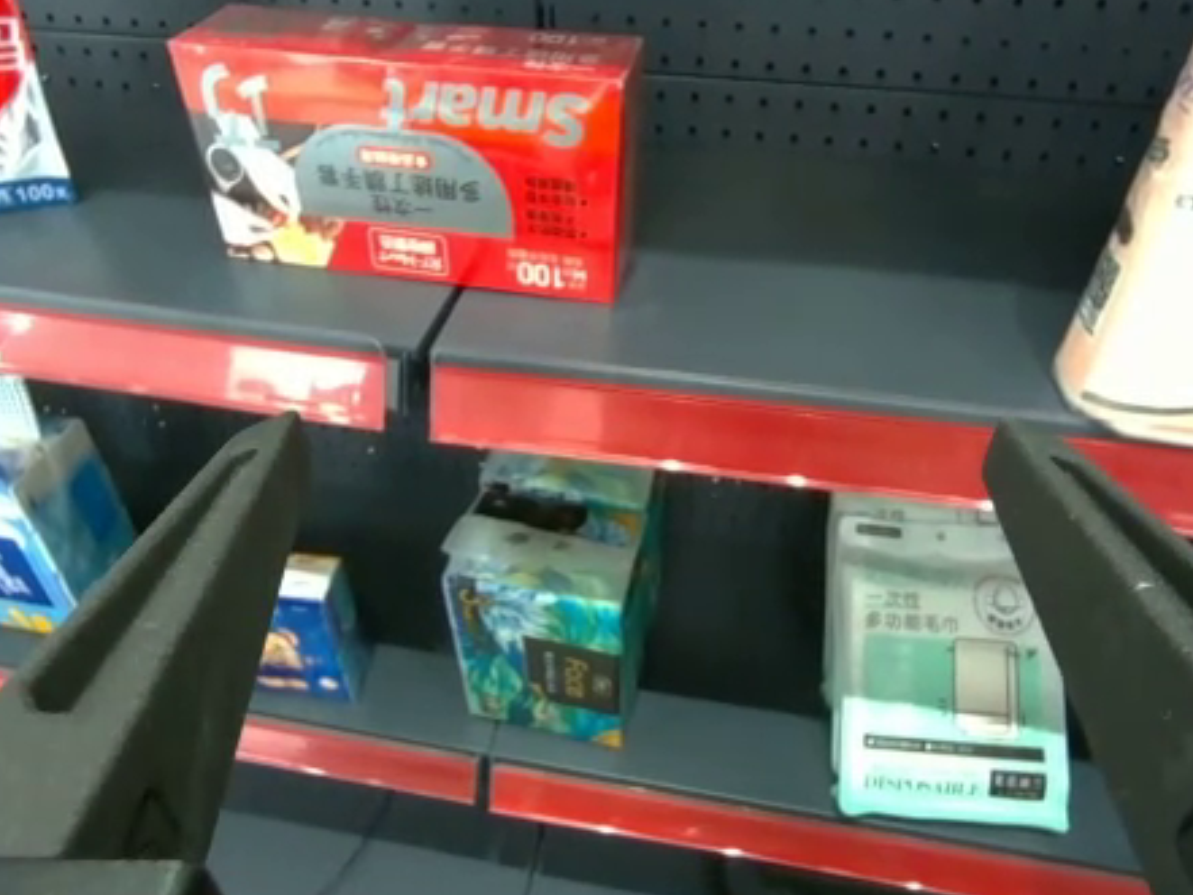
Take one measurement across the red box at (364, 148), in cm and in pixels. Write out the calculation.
Real size: about 22.9 cm
Opposite edges: (199, 135), (630, 170)
Apparent size = sqrt((630 - 199)^2 + (170 - 135)^2) = 432 px
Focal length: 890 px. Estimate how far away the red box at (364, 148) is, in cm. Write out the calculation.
Distance from the camera = focal length * real size / apparent size = 890 * 22.9 / 432 = 47.2 cm
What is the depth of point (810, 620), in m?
0.808
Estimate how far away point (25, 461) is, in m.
0.663
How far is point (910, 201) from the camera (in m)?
0.579
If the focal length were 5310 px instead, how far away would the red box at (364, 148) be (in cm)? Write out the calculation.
Distance from the camera = focal length * real size / apparent size = 5310 * 22.9 / 432 = 281.5 cm
